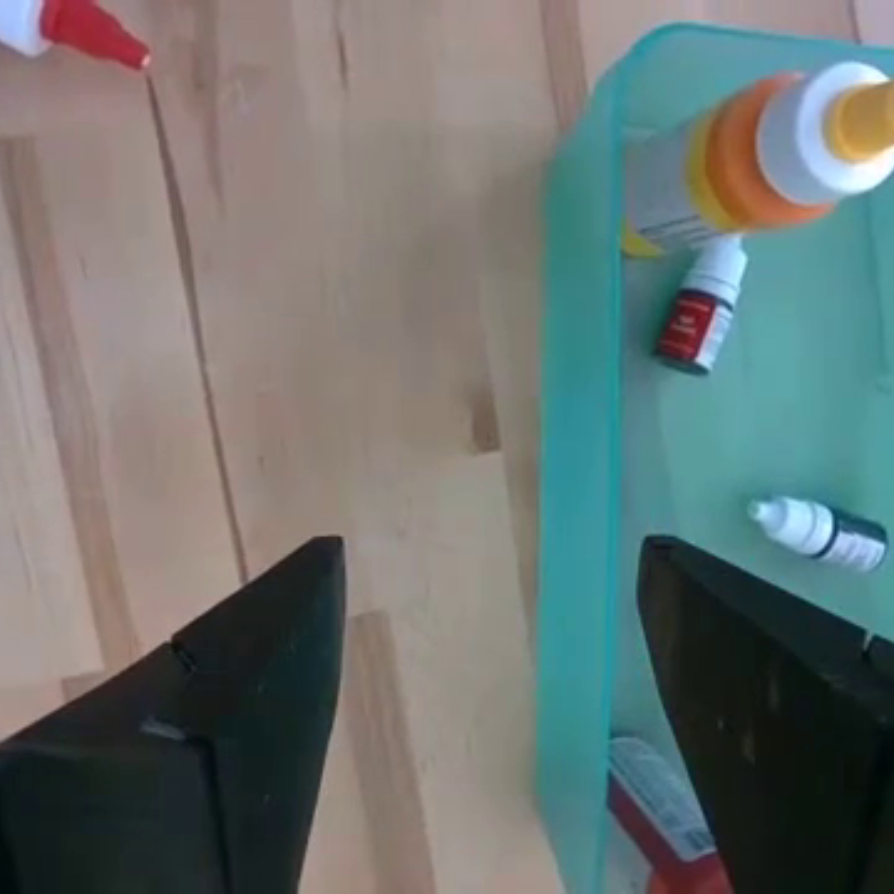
1. With respect to the camera, is the translucent teal plastic tray near (567, 495) moved farther or closer when it's brought to the orange-capped bottle near (785, 150)?
closer
2. Which way must the orange-capped bottle near (785, 150) move to reach the translucent teal plastic tray near (567, 495), left or right?
left
3. what side of the small red-labelled bottle near (701, 319) is the gripper on, horizontally speaking, in this image?
left
4. Tell me whether the small red-labelled bottle near (701, 319) has to head closer to the camera or farther from the camera to reach the orange-capped bottle near (785, 150).
closer
5. Where is the translucent teal plastic tray near (567, 495) vertically in the frame compared to the orange-capped bottle near (785, 150), up or down?
down
6. In the image, to move the orange-capped bottle near (785, 150) to the small red-labelled bottle near (701, 319), is the direction down or up?
down
